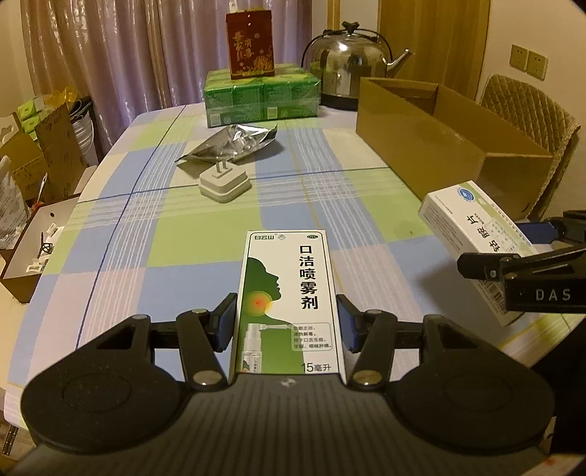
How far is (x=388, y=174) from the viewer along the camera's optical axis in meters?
0.439

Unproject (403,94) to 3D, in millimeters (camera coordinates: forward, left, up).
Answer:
(501, -246, 300)

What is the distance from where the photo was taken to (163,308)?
258mm

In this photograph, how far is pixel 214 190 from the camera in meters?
0.381

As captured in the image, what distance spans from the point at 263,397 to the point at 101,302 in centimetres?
29.3

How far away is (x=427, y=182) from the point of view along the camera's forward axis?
1.174 ft

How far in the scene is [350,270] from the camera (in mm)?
297

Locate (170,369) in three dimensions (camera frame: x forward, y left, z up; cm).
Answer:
(20.7, 10.6, -12.1)

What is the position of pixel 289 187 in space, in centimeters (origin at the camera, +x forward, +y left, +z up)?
(41.0, -0.1, 6.9)

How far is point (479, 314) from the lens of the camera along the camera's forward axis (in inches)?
9.56

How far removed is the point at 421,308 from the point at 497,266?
4.89 inches

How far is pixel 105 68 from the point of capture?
111.4 centimetres

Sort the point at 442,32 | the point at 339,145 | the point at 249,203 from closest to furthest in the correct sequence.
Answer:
the point at 249,203, the point at 339,145, the point at 442,32

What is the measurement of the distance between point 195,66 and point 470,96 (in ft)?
4.584

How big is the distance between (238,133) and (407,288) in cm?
37.6

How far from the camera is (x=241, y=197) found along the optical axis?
1.294 feet

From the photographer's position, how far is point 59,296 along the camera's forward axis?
255 mm

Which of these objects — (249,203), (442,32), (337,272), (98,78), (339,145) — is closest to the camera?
(337,272)

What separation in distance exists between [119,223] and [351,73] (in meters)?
0.632

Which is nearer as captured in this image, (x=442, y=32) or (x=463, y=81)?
(x=442, y=32)

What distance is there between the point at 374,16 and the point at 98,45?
1.462 meters

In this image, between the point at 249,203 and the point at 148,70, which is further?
the point at 148,70

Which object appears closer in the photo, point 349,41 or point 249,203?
point 249,203
